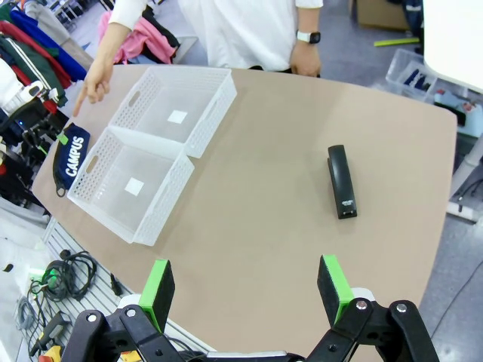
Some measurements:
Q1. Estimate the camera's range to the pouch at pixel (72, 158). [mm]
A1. about 720 mm

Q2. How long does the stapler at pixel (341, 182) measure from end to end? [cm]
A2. about 11.9 cm

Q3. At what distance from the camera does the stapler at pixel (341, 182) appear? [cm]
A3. about 42.1 cm

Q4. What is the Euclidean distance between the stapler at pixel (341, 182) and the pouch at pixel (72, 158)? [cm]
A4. about 74.1 cm

